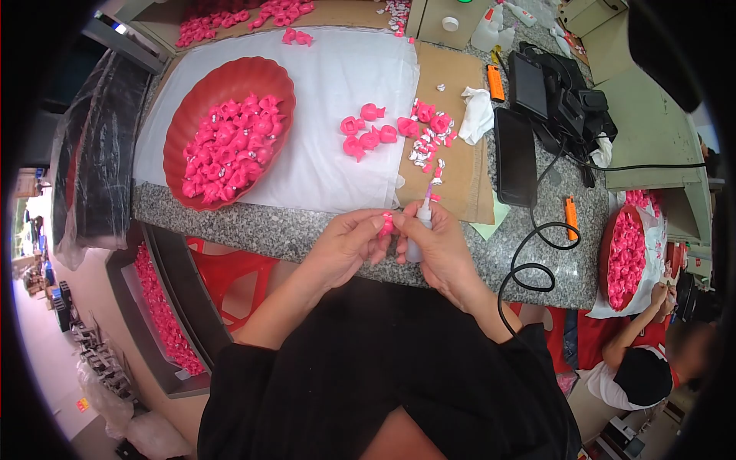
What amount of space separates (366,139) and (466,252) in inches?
7.05

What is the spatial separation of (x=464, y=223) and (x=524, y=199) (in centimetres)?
11.7

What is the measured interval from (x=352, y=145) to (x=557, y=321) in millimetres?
956

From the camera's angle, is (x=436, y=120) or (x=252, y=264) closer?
(x=436, y=120)

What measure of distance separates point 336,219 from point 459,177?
18.3 cm

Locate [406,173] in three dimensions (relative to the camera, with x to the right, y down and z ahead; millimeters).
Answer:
(45, -103, 304)

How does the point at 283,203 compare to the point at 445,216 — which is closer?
the point at 445,216

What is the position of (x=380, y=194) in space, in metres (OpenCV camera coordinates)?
(0.011, -0.071, 0.298)

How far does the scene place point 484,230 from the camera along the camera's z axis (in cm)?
32.3

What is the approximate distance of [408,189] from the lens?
0.309m

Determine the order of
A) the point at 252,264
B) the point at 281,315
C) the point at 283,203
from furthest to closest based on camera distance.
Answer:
the point at 252,264 → the point at 283,203 → the point at 281,315

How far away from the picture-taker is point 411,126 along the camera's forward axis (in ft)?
0.885

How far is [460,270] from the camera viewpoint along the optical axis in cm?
24.2

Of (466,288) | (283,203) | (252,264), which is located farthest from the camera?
(252,264)

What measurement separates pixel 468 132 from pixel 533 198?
150 millimetres

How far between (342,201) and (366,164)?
0.059 m

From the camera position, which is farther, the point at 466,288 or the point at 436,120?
the point at 436,120

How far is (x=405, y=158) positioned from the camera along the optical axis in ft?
0.979

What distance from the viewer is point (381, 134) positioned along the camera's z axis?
0.278 meters

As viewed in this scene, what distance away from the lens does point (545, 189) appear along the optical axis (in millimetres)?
317

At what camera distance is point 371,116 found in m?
0.281

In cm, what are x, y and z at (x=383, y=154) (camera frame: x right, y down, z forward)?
(1.5, -12.7, 29.6)

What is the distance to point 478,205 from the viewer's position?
31.7cm
